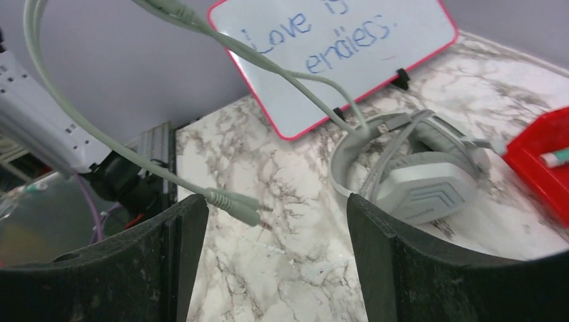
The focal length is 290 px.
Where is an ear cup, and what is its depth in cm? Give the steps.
Location: (435, 139)
Edges: (416, 127), (476, 165)
Span in pixels = √((476 - 416)² + (165 - 127)²) = 71 px
Real span ≈ 8.4 cm
Distance = focal length × real span / span in pixels = 290 × 8.4 / 71 = 34.3 cm
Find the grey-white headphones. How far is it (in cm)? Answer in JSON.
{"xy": [419, 184], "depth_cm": 32.7}
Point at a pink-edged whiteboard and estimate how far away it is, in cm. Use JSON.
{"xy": [346, 40], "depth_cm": 56.7}
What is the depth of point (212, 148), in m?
0.663
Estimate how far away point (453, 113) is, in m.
0.499
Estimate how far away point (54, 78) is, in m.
0.672
